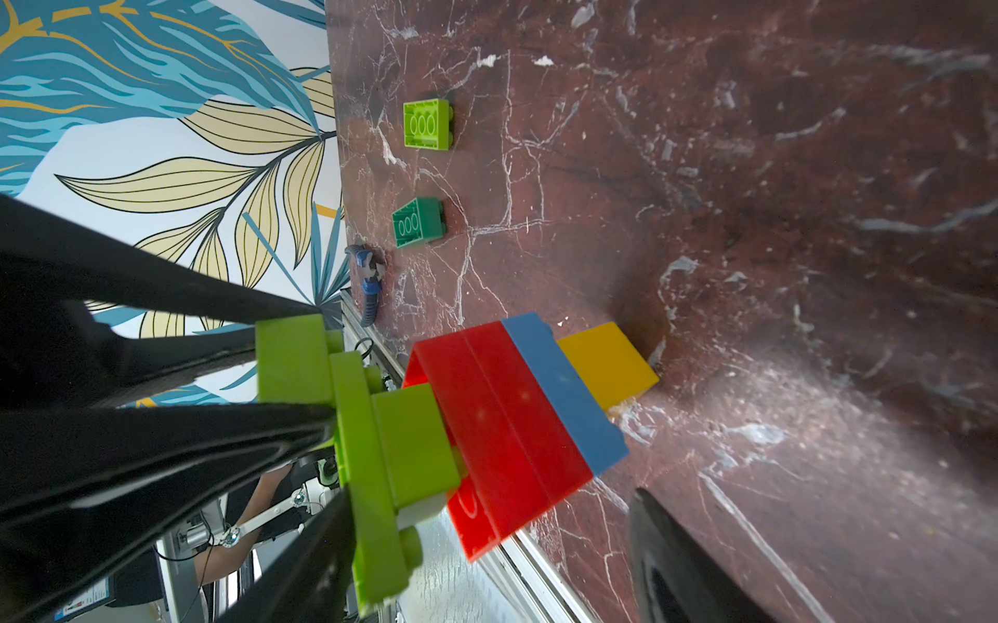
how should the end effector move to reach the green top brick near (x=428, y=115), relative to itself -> 5.1 cm to the left / 9.0 cm up / 24.2 cm forward
